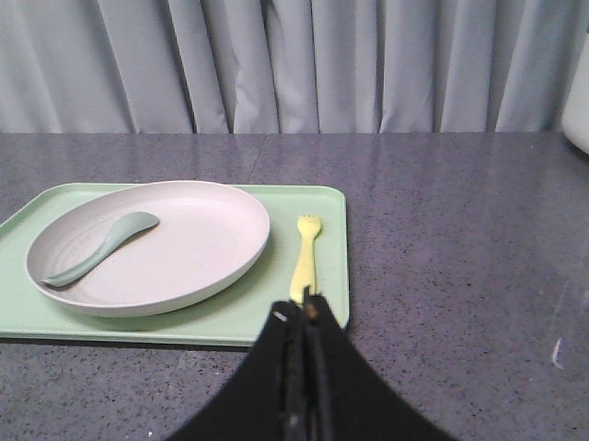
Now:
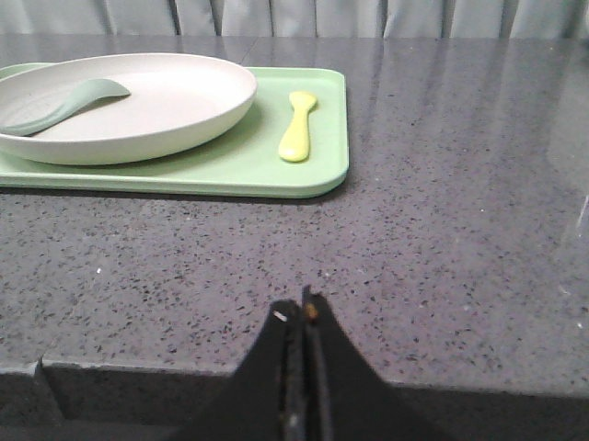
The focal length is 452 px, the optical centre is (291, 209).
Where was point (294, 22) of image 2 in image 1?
[298, 120]
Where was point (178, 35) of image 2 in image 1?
[194, 133]
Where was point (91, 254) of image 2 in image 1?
[141, 416]
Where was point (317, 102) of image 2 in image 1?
[321, 228]
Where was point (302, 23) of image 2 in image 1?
[306, 120]
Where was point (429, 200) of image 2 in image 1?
[417, 348]
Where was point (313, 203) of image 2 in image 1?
hidden
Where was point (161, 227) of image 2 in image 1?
[195, 383]
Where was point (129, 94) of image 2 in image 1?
[160, 222]
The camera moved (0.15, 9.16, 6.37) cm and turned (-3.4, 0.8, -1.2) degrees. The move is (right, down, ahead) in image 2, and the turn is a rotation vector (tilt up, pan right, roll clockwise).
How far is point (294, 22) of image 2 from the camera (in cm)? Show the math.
Match in image 1: (298, 120)
Lens distortion: small
Corrected for the turn = (298, 120) rotated by (3.4, -0.8, 1.2) degrees = (294, 92)
Shift in y = 92 − 22 = 70 px
Pixels from centre = 92 − 209 = -117 px
Depth = (focal length × move down − pixels from centre × move ahead) ÷ shift = (452 × 9.16 − (-117) × 6.37) ÷ 70 = (4140.32 − (-745.29)) ÷ 70 = 4885.61 ÷ 70 = 69.8 cm
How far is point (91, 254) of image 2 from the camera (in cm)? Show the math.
Match in image 1: (141, 416)
Lens distortion: small
Corrected for the turn = (141, 416) rotated by (3.4, -0.8, 1.2) degrees = (134, 382)
Shift in y = 382 − 254 = 128 px
Pixels from centre = 382 − 209 = 173 px
Depth = (focal length × move down − pixels from centre × move ahead) ÷ shift = (452 × 9.16 − 173 × 6.37) ÷ 128 = (4140.32 − 1102.01) ÷ 128 = 3038.31 ÷ 128 = 23.7 cm
